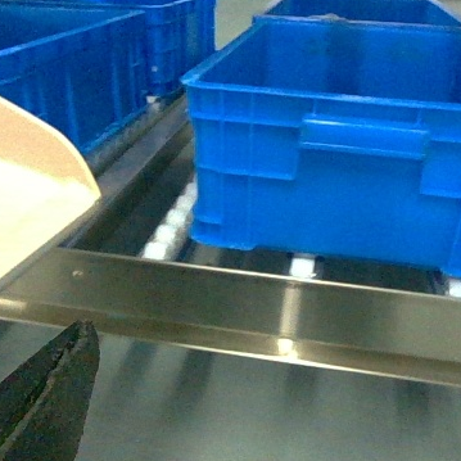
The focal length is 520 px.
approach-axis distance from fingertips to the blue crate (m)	0.318
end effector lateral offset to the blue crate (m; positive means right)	+0.077
